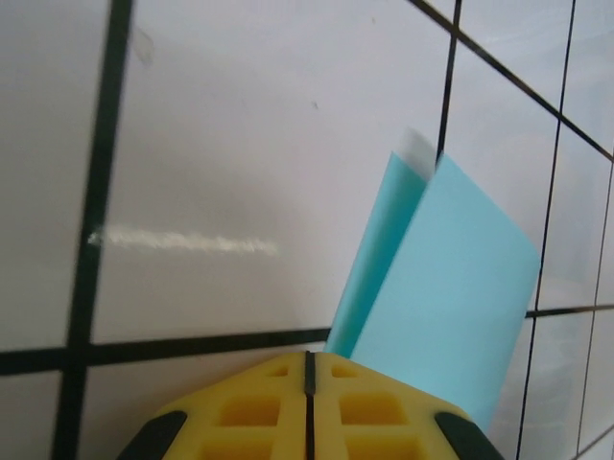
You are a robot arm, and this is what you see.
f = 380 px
- Is it a move to the right to line the TCP up with the light-turquoise paper at <439, 326>? Answer yes or no.
- Yes
- find the forward offset of the light-turquoise paper at <439, 326> from the fingertips along the gripper's axis
Use millimetres.
- 38 mm
